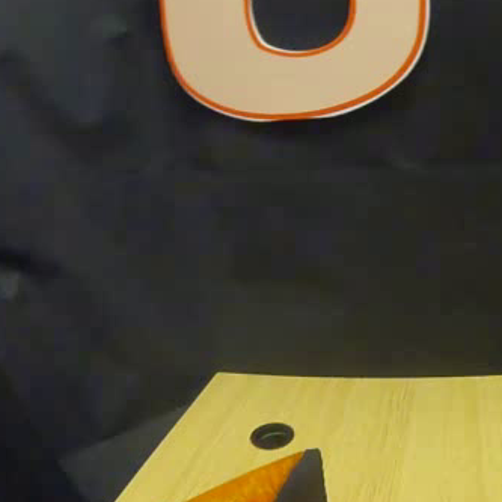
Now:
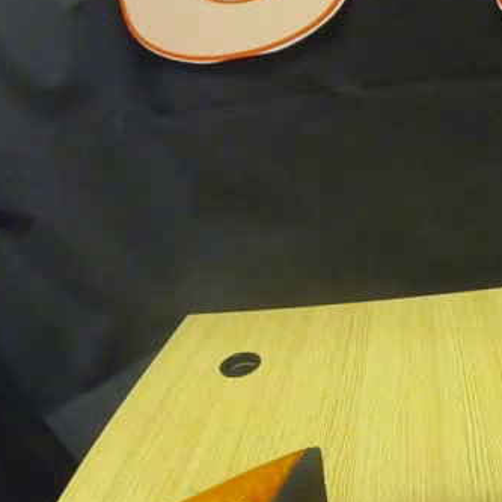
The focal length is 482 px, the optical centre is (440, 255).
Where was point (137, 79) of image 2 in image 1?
[181, 127]
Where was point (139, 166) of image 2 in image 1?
[177, 222]
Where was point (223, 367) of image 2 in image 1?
[255, 436]
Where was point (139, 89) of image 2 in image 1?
[182, 139]
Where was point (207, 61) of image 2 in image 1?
[259, 119]
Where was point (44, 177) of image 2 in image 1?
[74, 220]
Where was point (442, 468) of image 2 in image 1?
out of view
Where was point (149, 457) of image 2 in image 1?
out of view
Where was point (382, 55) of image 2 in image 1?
[451, 128]
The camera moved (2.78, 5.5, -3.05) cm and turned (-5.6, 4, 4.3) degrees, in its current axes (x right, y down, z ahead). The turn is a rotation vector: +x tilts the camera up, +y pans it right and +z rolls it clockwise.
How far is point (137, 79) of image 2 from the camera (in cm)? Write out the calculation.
Same point in image 1: (181, 127)
Lens distortion: too large to triangulate
Estimated depth ≈ 42.5 cm
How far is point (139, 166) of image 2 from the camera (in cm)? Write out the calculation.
Same point in image 1: (177, 222)
Lens distortion: too large to triangulate
Estimated depth ≈ 48.7 cm
